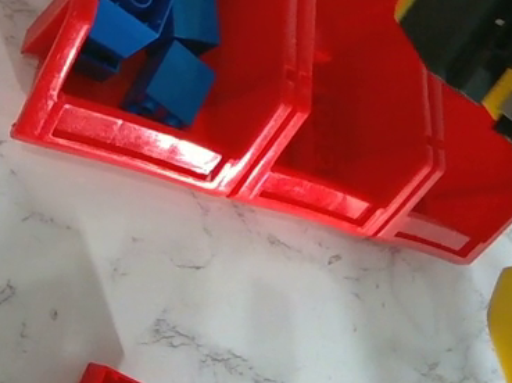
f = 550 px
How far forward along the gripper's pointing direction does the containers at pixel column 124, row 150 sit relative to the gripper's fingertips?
About 15.4 cm.
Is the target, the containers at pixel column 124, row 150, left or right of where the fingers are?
Left for the containers at pixel column 124, row 150.
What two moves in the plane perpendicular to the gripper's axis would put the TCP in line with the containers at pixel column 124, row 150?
Move 4.6 cm to the left and 6.9 cm down.
